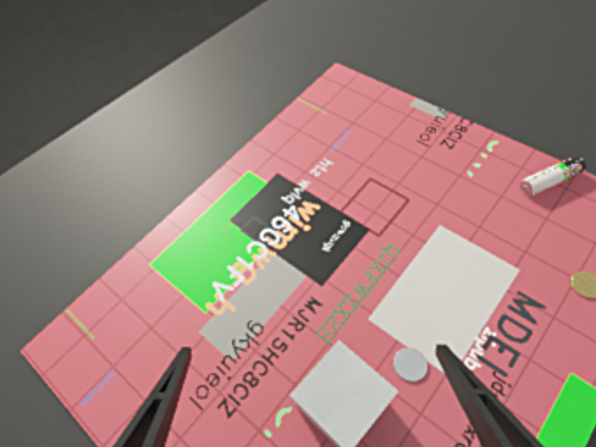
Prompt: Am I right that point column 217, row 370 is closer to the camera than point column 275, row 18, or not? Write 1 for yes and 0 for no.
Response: 1

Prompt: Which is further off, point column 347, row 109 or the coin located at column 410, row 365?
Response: point column 347, row 109

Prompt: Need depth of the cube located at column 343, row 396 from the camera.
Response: 8.3 inches

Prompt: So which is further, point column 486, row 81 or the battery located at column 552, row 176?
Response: point column 486, row 81

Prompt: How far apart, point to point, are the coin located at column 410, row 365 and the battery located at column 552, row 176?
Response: 7.4 inches

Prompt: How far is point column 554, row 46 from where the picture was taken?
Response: 16.6 inches

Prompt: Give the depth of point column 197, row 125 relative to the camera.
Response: 15.7 inches

